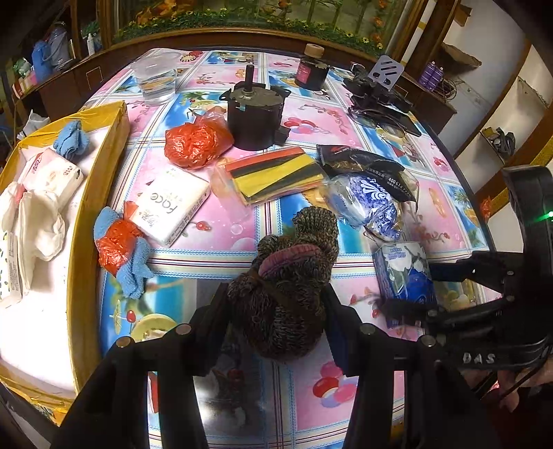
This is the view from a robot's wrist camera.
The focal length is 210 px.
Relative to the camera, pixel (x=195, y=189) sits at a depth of 167 millimeters.
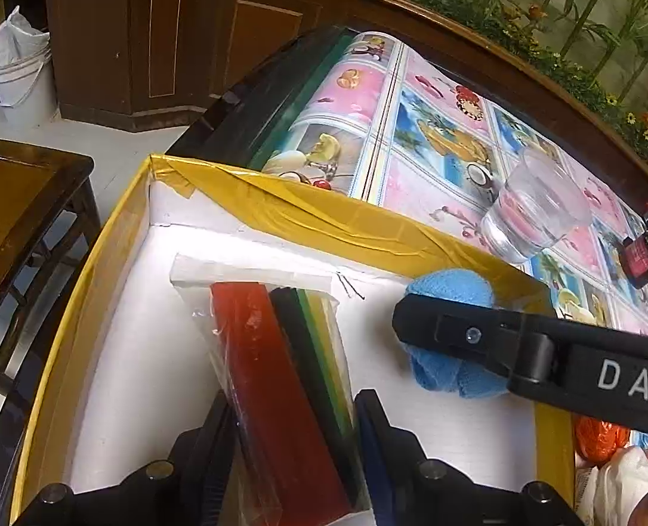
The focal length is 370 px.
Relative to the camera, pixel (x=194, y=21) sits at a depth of 1056 millimeters.
